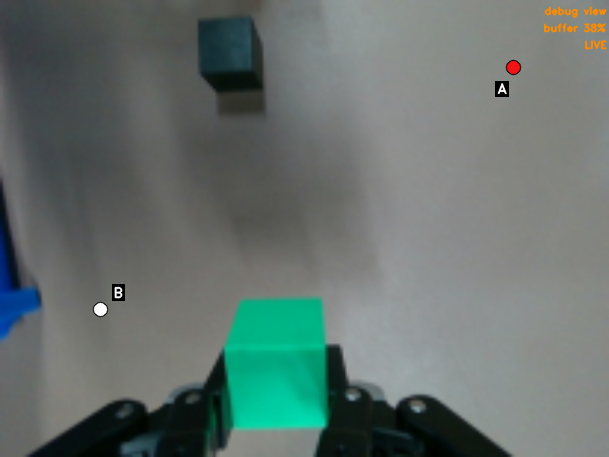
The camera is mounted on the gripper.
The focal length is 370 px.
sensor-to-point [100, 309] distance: 277 mm
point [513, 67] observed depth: 252 mm
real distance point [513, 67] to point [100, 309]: 346 mm
